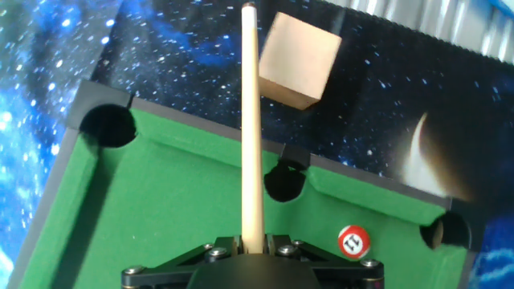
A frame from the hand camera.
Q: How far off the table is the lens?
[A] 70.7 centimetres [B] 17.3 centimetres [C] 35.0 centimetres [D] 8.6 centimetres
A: C
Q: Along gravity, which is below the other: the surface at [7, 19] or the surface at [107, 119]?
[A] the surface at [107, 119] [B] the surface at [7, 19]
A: B
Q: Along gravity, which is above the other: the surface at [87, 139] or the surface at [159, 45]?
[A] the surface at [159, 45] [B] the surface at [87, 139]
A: B
